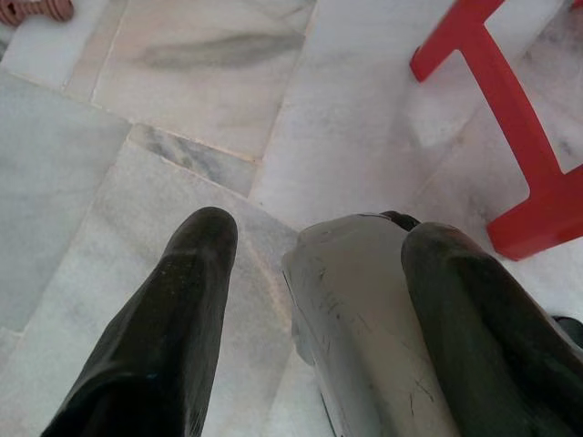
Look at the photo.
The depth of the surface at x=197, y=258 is 71 millimeters.
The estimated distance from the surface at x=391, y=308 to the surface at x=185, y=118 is 516 millimeters.
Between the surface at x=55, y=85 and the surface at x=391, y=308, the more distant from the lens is the surface at x=55, y=85.
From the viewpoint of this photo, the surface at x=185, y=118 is 548 millimeters away.
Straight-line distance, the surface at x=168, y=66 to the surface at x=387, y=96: 339 millimeters.
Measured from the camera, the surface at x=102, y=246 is 507 millimeters away.
